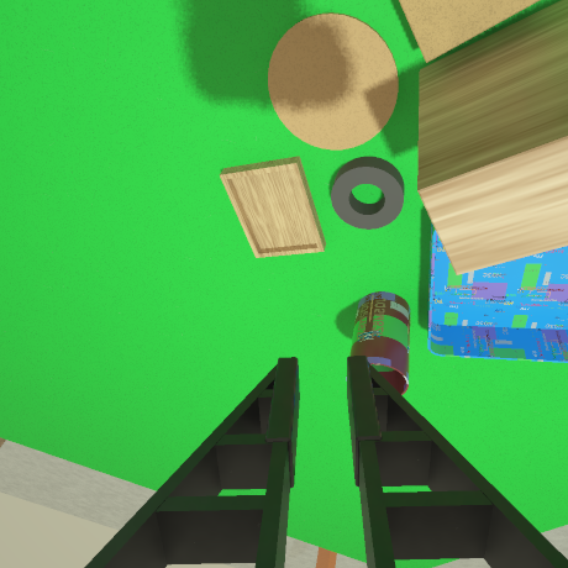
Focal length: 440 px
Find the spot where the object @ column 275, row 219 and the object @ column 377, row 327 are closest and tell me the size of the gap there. 8 cm
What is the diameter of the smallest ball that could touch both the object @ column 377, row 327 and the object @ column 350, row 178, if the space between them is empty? 10 cm
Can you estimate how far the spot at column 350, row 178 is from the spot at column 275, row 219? 10 cm
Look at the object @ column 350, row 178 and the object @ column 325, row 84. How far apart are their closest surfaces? 1 cm
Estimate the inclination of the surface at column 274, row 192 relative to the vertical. 90 deg
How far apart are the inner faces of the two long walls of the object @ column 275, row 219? 7 cm
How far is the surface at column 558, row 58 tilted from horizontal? 90 deg
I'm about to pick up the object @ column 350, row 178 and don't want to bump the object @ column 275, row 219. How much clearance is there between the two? 2 cm
